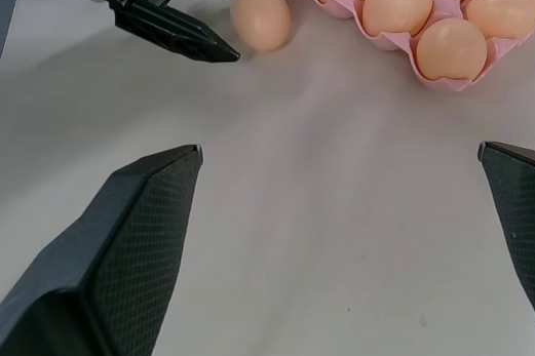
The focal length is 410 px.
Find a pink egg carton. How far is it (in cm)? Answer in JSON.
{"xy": [382, 38], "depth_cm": 25.8}
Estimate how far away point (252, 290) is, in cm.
18.7
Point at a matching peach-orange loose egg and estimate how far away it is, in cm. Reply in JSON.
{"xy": [259, 16], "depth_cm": 26.2}
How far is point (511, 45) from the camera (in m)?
0.246
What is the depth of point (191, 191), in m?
0.099
